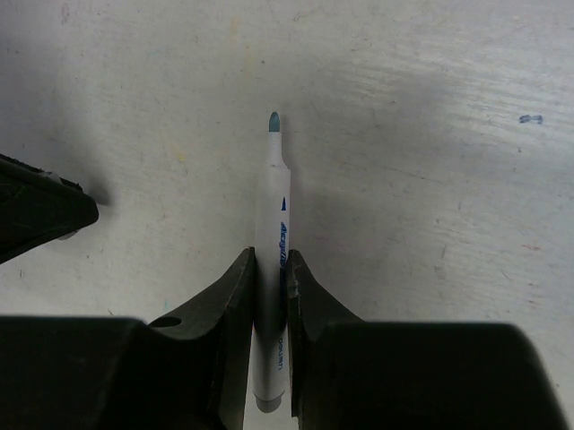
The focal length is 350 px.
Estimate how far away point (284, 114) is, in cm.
13.9
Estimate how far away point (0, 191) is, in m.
0.13
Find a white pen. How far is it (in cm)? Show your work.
Location: (272, 219)
Edge pixels: (269, 411), (274, 112)
Size in pixels = √((274 - 269)² + (411 - 112)²) = 299 px
Actual size ≈ 11.5 cm
Distance = focal length · actual size / size in pixels = 350 · 11.5 / 299 = 13.5 cm
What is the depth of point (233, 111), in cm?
14.5
